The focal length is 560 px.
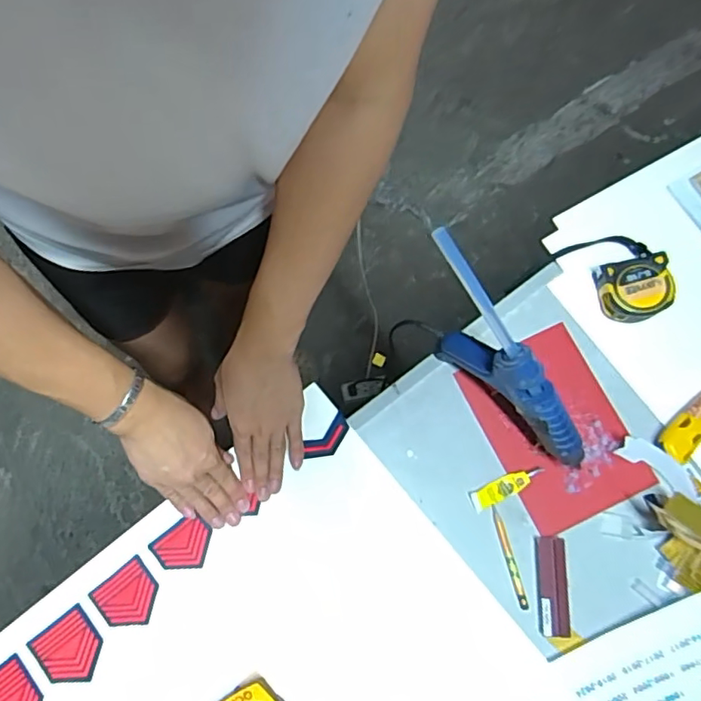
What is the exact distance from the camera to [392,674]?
1.857ft

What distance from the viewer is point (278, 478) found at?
58.3 cm

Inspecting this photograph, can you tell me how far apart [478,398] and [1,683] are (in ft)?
1.88

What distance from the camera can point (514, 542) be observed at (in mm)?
607

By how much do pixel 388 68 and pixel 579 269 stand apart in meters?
0.44

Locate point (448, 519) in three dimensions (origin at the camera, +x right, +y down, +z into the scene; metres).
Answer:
(0.099, 0.179, 0.605)

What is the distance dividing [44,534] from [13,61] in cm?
124.2

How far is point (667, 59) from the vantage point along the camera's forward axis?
160.7 centimetres

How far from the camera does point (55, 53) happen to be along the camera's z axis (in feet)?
0.74

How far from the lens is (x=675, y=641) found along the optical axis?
0.59 m

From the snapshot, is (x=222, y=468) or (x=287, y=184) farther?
(x=222, y=468)

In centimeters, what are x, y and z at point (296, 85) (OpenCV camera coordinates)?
(-3.2, -14.8, 32.0)

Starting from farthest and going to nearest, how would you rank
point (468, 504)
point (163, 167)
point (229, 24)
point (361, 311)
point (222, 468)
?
point (361, 311) > point (468, 504) > point (222, 468) > point (163, 167) > point (229, 24)

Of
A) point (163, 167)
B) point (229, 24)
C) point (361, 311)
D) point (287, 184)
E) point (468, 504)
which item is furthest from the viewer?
point (361, 311)

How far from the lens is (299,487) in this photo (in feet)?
1.98

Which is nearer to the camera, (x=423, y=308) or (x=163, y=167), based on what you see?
(x=163, y=167)

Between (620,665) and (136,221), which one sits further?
(620,665)

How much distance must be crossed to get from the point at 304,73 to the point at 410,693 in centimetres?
55.6

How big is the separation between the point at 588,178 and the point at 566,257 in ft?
3.04

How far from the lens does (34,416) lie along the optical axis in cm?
128.0

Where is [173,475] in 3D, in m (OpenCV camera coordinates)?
(-0.169, 0.118, 0.511)

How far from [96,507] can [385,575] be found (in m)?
0.90

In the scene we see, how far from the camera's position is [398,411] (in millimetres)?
634
